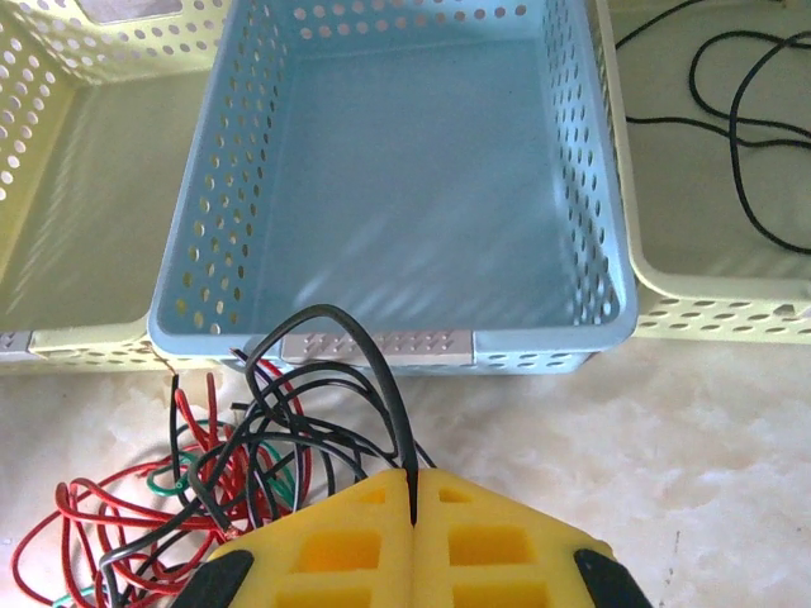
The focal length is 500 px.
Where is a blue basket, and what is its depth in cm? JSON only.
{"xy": [401, 161], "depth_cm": 34.2}
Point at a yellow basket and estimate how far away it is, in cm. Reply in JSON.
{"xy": [103, 76], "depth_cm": 43.1}
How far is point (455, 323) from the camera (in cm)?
28.9
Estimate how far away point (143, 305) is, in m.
0.33
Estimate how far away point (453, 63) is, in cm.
37.2
